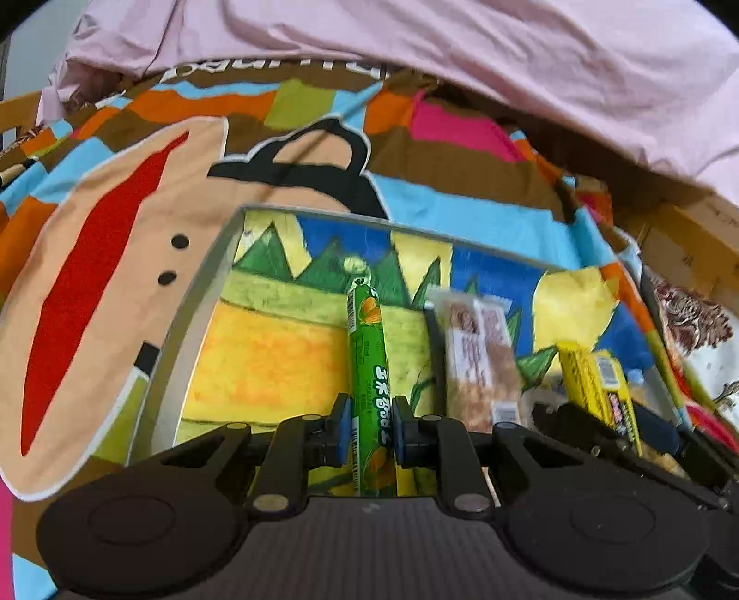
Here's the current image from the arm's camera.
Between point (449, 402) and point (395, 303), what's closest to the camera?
Point (449, 402).
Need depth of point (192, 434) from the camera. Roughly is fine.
About 154 millimeters.
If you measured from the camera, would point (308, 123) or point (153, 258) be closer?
Point (153, 258).
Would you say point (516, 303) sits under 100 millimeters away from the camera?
No.
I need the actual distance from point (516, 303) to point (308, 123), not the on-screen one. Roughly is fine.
About 259 millimeters.
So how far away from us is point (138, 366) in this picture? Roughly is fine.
About 157 millimeters.
